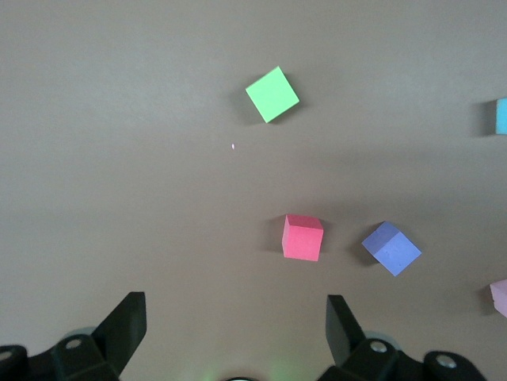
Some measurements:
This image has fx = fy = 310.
For a student exercise: find the displacement, in the gripper frame, from the fingertips to the skewed green block at (272, 94).
A: left: 3.4 cm, down: 18.6 cm and forward: 32.5 cm B: right: 3.4 cm, down: 18.6 cm and forward: 32.5 cm C: left: 3.4 cm, up: 18.6 cm and forward: 32.5 cm D: right: 3.4 cm, up: 18.6 cm and forward: 32.5 cm
D
The purple block at (388, 244) - right of the hand or not?
A: Yes B: No
A
Exercise: find the lateral displacement from the fingertips to the pinkish-red block at (303, 230).
A: left: 9.1 cm B: right: 9.1 cm
B
How far must the end effector move forward until its tips are level with the pinkish-red block at (303, 230)?
A: 35.7 cm B: 24.4 cm
A
